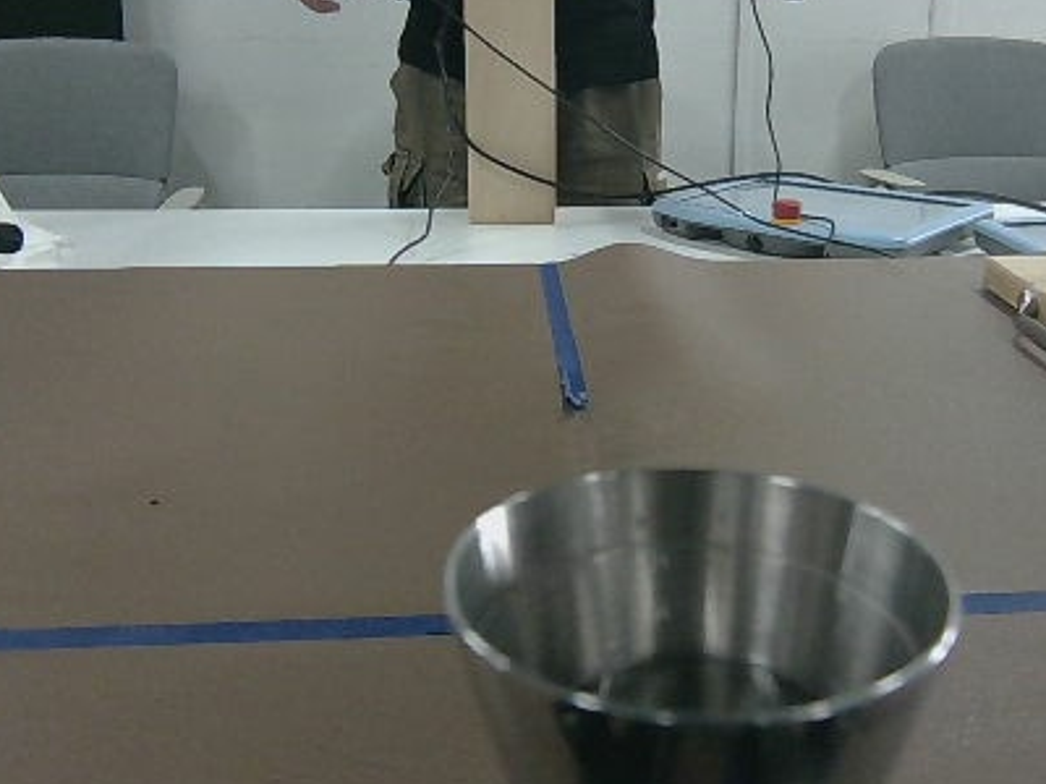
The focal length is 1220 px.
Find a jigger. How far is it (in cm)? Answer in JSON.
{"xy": [699, 675], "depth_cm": 19.9}
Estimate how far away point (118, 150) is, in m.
2.226
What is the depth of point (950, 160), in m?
2.502
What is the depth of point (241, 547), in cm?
37.0
